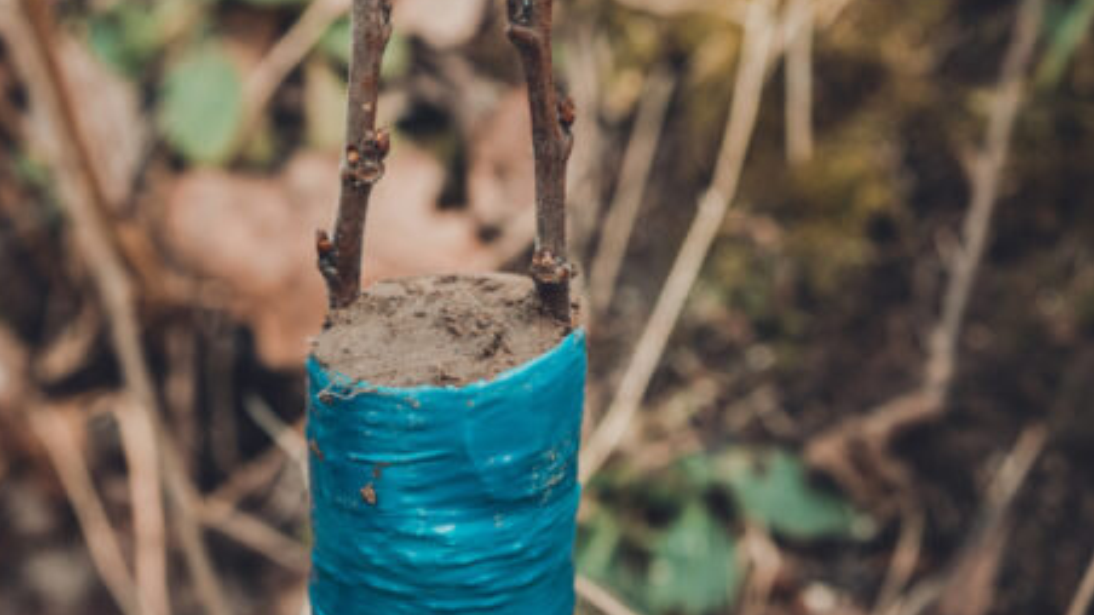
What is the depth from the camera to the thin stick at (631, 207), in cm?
59.5
